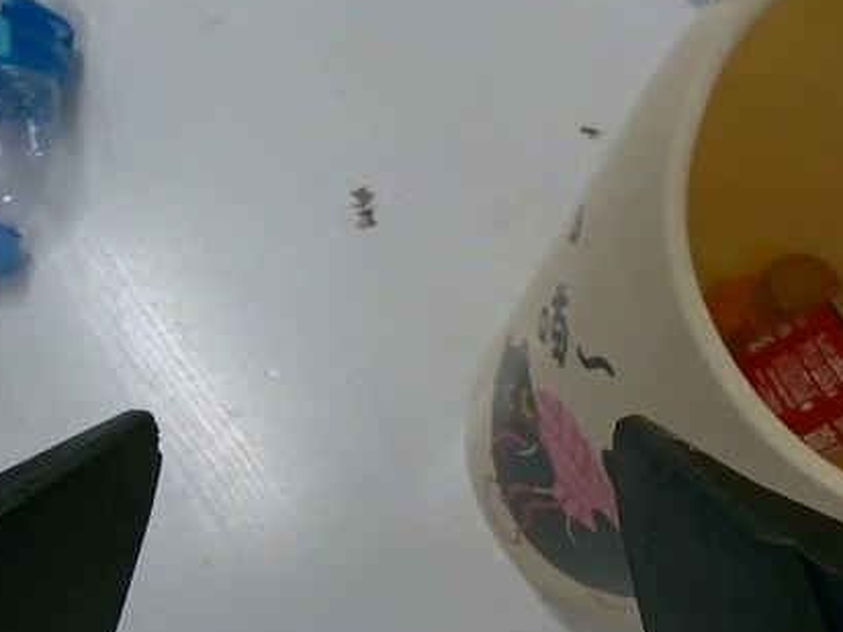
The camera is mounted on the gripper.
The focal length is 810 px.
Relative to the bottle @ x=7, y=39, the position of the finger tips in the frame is lower.
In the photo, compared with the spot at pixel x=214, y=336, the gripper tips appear lower.
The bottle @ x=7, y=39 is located 42.1 centimetres from the end effector's fingertips.
